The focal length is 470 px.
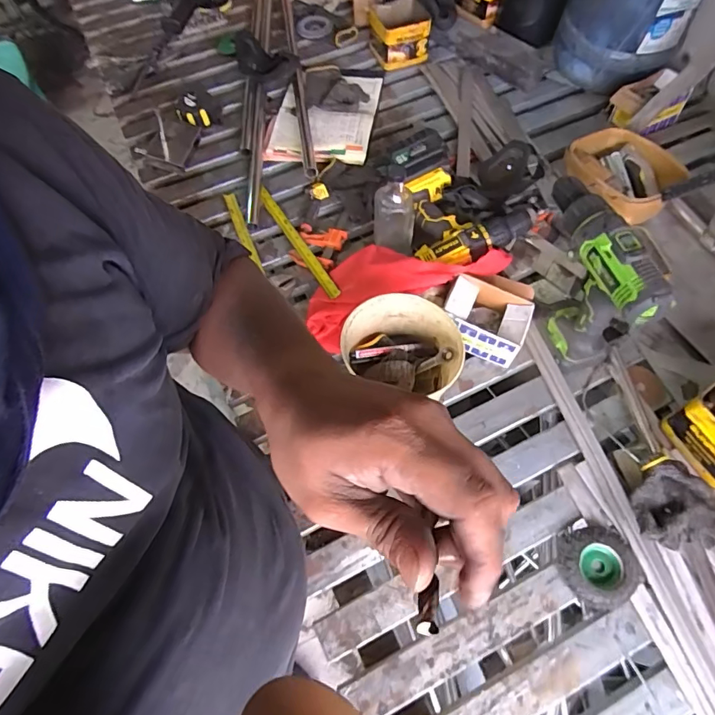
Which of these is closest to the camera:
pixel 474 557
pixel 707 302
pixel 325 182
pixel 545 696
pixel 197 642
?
pixel 474 557

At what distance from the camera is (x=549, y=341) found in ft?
2.376

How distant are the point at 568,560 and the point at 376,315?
0.415 m

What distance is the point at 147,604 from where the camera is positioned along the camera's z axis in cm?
30.2

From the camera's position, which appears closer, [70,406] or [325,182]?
[70,406]

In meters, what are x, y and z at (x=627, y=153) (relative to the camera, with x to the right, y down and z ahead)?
(0.490, -0.370, 0.845)

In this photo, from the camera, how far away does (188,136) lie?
3.183ft

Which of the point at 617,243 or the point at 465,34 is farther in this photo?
the point at 465,34

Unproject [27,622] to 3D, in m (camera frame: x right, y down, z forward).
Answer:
(-0.171, 0.137, 0.241)

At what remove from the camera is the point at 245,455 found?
1.496 ft

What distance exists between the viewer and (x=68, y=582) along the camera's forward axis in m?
0.258

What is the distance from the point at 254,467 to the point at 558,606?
433 millimetres

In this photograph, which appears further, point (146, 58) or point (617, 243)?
point (146, 58)

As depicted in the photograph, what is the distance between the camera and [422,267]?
2.391 ft

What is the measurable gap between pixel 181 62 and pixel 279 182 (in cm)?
47.7

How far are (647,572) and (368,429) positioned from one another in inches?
22.89

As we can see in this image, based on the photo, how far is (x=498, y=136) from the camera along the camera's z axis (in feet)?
3.139

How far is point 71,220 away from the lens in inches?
9.43

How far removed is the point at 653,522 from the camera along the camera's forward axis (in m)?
0.588

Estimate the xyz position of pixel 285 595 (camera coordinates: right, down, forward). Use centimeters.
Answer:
(-6.3, 20.7, 40.5)

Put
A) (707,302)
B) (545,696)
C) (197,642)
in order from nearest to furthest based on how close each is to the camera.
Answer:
1. (197,642)
2. (545,696)
3. (707,302)

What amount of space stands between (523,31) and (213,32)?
2.466ft

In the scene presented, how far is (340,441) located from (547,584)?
0.526m
